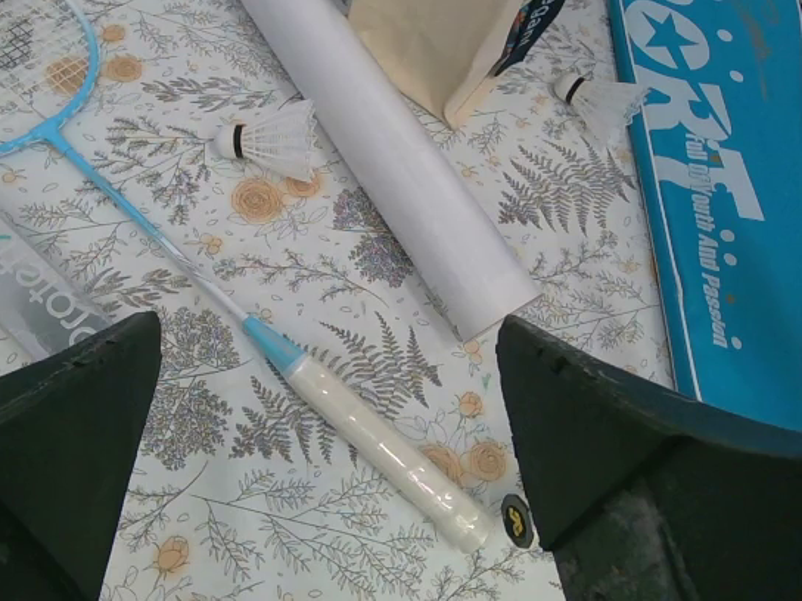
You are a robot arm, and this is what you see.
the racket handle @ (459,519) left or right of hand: right
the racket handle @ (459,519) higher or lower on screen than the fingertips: lower
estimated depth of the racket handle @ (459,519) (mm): 355
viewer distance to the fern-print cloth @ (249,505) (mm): 357
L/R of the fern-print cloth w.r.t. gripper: left
